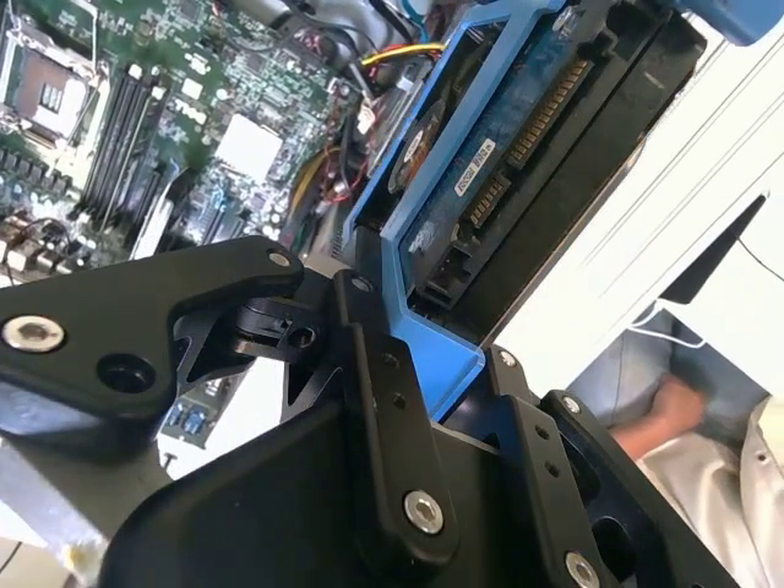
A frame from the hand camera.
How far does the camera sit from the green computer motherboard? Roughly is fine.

41cm

